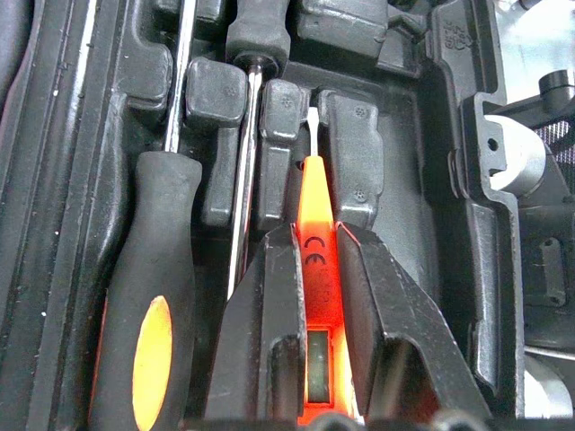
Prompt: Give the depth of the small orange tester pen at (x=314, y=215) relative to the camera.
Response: 4.1 in.

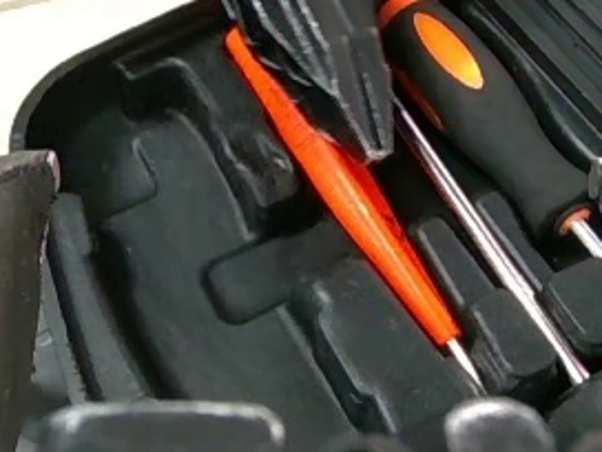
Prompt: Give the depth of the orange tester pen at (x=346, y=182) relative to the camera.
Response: 8.6 in.

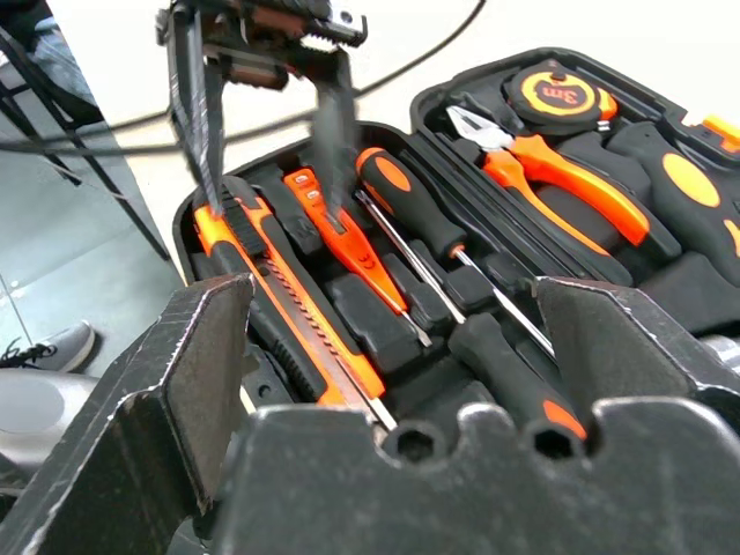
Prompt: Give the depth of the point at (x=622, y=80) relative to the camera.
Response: 11.3 in.

